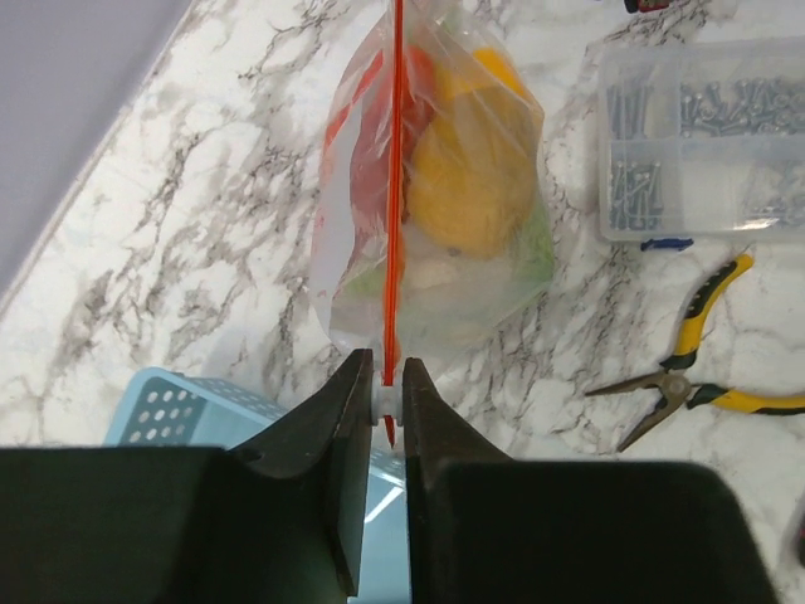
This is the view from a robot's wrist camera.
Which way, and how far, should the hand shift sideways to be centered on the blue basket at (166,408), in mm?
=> Roughly 168 mm left.
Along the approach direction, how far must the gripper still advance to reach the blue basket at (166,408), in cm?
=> Around 9.2 cm to go.
